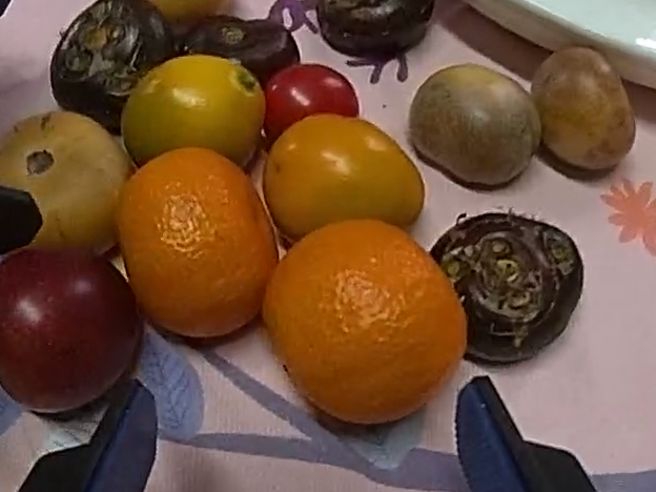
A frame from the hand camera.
- narrower than 25 mm, the large orange near column 365, row 322?
(A) No (B) Yes
- A
